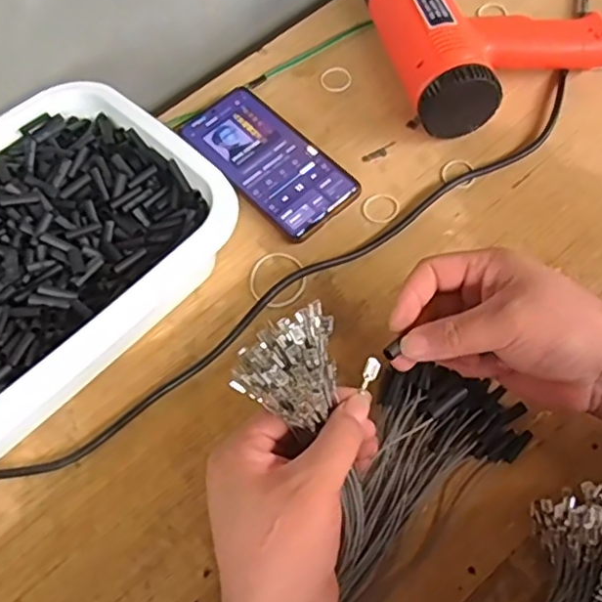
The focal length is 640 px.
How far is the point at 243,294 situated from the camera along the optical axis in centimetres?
51.3

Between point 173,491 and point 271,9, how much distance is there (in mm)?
516

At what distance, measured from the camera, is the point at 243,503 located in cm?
33.3

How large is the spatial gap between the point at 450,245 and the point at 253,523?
0.274 meters

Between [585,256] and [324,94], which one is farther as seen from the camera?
[324,94]

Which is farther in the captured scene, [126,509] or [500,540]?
[126,509]

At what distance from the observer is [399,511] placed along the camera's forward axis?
1.361ft

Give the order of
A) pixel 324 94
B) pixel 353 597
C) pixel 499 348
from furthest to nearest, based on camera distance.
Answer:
pixel 324 94, pixel 353 597, pixel 499 348

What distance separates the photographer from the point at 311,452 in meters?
0.337

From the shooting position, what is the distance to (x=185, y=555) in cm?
43.1

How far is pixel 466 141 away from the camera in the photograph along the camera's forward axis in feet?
1.803

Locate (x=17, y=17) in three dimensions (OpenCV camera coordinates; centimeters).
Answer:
(-22.8, -23.1, 54.1)

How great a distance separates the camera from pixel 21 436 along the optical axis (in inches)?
18.51

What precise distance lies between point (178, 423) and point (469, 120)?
334 millimetres

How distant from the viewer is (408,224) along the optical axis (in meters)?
0.519

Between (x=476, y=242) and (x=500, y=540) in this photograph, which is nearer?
(x=500, y=540)

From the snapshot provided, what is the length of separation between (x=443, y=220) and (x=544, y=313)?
7.41 inches

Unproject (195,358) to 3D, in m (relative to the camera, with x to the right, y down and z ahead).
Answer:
(-0.078, 0.043, 0.495)

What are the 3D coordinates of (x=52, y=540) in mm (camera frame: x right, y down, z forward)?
(-164, 159, 449)

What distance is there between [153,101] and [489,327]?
1.543ft

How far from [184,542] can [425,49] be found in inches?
16.22

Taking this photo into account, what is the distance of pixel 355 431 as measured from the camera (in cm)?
34.9

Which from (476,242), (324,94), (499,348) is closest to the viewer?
(499,348)
